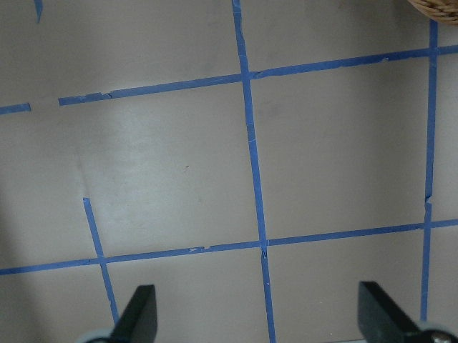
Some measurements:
To bring the fingertips to the basket at (442, 11), the gripper must move 0.203 m right, 0.201 m up and 0.200 m forward.
